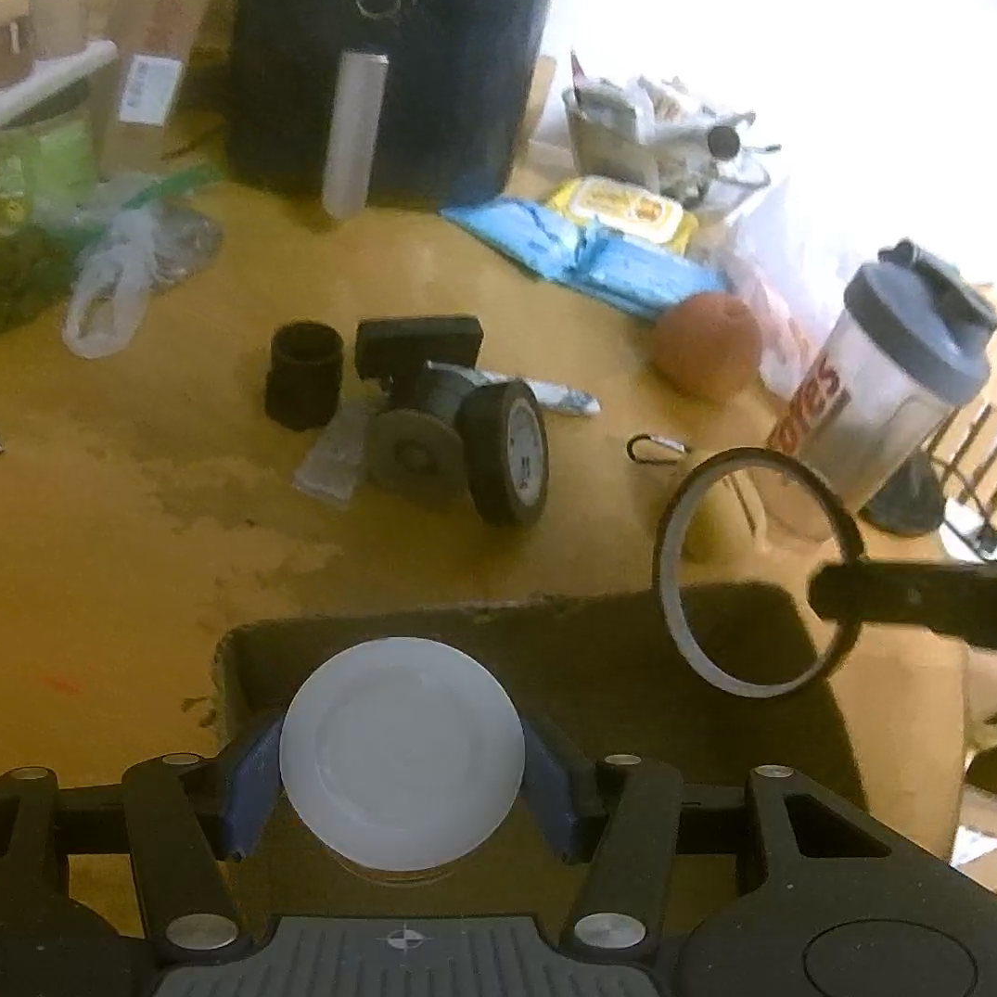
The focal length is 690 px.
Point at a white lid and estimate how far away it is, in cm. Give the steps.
Location: (402, 768)
Edge pixels: (317, 668), (487, 839)
Apparent size = √((487 - 317)² + (839 - 668)²) = 241 px
Actual size ≈ 4.9 cm
Distance from the camera = focal length × actual size / apparent size = 690 × 4.9 / 241 = 14.0 cm
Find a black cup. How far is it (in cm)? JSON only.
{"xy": [304, 374], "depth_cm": 34.3}
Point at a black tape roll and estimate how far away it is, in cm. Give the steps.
Location: (508, 453)
Edge pixels: (491, 384), (522, 528)
Apparent size = √((522 - 491)² + (528 - 384)²) = 147 px
Actual size ≈ 7.1 cm
Distance from the camera = focal length × actual size / apparent size = 690 × 7.1 / 147 = 33.3 cm
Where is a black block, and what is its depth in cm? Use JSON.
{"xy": [420, 341], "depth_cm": 35.9}
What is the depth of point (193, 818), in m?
0.08
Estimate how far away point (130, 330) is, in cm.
39.6
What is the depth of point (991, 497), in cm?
58.7
